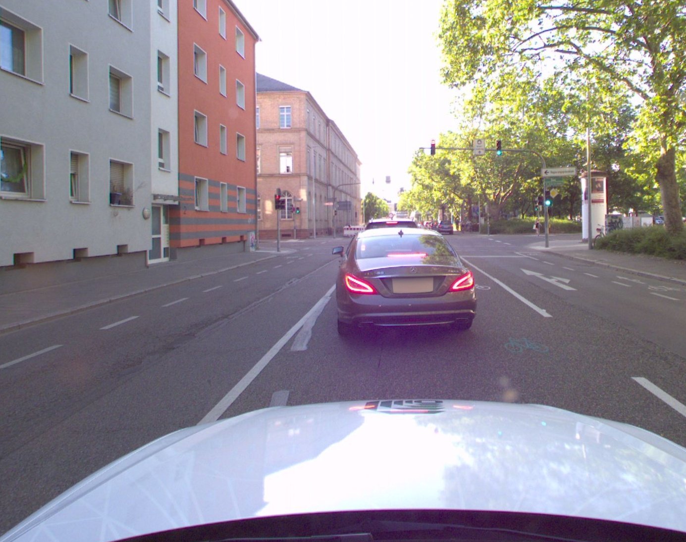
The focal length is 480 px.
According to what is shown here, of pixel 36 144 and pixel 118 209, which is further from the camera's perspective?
pixel 118 209

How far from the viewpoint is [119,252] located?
1569 cm

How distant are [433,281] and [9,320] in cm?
735

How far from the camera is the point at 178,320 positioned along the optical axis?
8.60 metres

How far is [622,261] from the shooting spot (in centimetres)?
1580

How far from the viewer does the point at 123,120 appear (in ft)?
49.7

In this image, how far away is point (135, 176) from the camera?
15953 mm

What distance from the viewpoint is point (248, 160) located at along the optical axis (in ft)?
87.8

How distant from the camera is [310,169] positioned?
47005 millimetres

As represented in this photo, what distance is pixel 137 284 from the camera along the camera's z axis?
43.3 feet

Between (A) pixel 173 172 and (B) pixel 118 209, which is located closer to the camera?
(B) pixel 118 209

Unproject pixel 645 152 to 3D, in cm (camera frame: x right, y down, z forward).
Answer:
(1120, -430, 1626)

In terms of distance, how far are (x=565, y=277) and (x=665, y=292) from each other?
2983 millimetres

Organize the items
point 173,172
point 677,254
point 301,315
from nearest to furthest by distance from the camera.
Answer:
point 301,315
point 677,254
point 173,172

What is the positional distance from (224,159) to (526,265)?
48.9ft

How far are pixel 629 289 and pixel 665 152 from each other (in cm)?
857

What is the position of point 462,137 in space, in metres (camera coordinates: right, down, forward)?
(12.19, -13.31, 46.34)

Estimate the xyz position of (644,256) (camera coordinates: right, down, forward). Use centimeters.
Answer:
(1091, -51, 1623)

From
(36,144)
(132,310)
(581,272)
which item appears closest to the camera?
(132,310)

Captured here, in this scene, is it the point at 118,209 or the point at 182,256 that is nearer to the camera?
the point at 118,209

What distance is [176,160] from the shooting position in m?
18.8

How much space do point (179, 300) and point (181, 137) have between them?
10.4m

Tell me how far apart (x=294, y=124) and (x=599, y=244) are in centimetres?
3116
